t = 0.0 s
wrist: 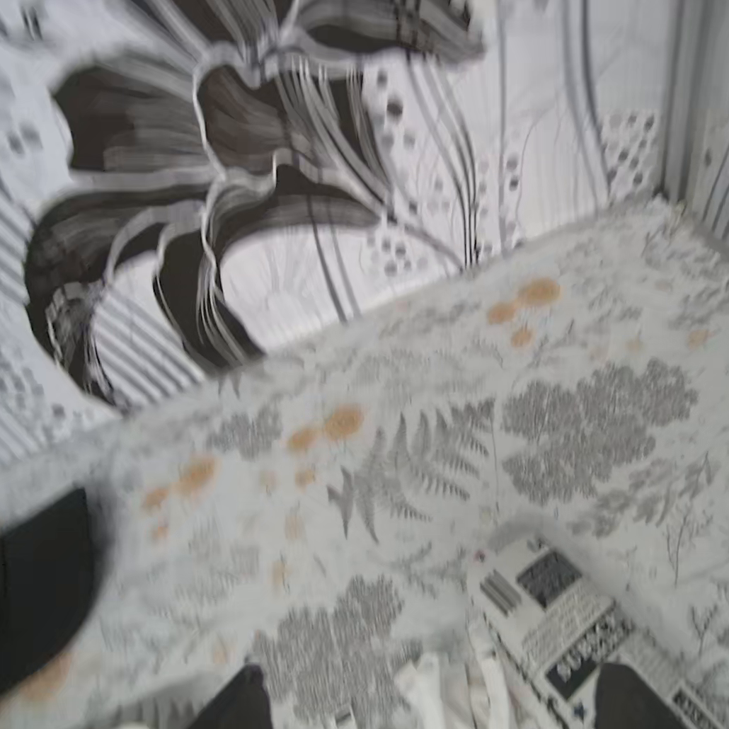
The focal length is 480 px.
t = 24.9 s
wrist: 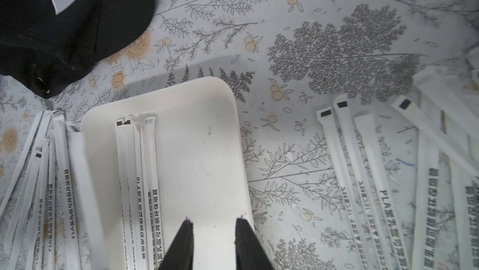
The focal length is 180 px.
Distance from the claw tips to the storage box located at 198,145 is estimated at 12.3cm.
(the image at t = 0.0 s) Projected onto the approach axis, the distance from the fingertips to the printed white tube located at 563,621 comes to 12.5cm.
